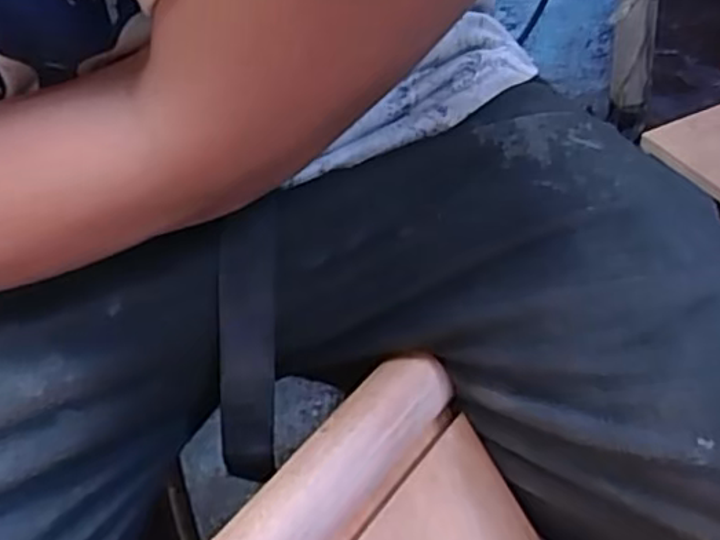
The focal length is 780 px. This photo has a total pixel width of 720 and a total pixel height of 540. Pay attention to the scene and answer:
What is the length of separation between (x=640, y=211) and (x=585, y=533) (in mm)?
153

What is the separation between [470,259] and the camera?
14.12 inches

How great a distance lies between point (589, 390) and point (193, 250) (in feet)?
0.593

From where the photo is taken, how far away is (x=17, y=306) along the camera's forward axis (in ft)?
1.144

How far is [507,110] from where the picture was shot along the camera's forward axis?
0.398 m

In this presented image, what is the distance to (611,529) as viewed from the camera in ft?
1.163

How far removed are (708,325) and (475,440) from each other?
0.129m

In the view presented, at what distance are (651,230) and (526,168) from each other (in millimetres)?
67

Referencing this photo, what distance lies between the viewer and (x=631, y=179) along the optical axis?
373mm

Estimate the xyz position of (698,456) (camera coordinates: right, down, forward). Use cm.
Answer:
(13.0, 7.1, 29.9)

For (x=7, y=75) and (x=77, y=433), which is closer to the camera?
(x=7, y=75)

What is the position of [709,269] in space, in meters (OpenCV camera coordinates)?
(0.151, 0.000, 0.329)

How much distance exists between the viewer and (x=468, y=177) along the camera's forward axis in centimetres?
37.6

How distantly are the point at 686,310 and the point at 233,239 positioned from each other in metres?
0.196

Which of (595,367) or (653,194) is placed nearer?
(595,367)

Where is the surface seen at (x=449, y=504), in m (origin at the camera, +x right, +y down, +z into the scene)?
(0.043, 0.107, 0.376)

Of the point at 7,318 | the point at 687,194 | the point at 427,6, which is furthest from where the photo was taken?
the point at 687,194

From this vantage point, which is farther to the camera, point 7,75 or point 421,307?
point 421,307

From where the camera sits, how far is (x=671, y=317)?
0.319 meters

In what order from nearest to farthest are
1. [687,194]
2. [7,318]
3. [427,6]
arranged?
1. [427,6]
2. [7,318]
3. [687,194]

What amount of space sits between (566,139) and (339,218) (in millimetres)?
126

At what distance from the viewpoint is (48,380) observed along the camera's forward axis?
0.338m

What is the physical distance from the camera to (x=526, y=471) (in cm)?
37.3
